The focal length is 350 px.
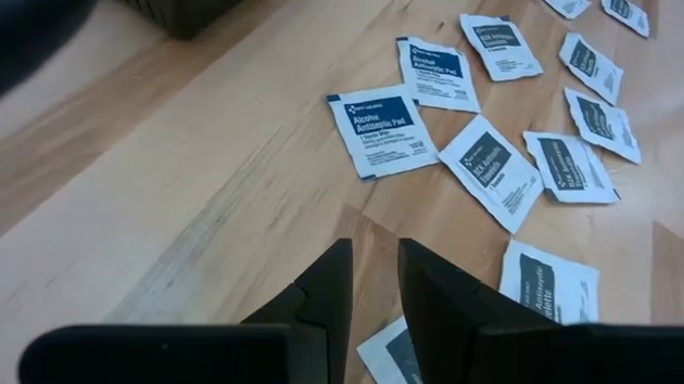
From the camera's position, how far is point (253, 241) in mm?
140

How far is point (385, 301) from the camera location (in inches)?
5.74

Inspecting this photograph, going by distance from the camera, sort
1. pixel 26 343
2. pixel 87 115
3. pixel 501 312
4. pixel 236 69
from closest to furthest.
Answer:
pixel 501 312 → pixel 26 343 → pixel 87 115 → pixel 236 69

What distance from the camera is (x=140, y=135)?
0.476ft

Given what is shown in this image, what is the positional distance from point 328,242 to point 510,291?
9.0 centimetres

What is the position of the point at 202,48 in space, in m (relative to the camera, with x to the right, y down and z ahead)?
(-0.068, -0.070, 0.173)

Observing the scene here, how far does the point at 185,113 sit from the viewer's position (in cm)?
15.5

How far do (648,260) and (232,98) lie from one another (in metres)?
0.249

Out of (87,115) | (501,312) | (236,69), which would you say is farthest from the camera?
(236,69)

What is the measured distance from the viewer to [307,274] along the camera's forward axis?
78mm

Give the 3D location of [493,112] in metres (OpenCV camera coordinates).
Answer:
(0.094, -0.049, 0.217)

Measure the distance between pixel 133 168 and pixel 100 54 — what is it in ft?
0.193

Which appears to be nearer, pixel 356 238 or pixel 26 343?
pixel 26 343

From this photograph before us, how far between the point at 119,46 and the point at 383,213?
0.466ft

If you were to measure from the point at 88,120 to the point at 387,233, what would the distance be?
13.2cm

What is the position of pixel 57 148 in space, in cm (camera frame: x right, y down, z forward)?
(-10.8, -1.7, 13.3)

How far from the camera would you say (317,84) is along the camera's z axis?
0.184 m

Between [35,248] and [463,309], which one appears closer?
[463,309]

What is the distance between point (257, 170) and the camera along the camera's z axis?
154mm

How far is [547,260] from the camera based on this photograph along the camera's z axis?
178mm

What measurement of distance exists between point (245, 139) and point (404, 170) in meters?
0.078

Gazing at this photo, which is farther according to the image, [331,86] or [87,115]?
[331,86]

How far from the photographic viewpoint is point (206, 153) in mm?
150
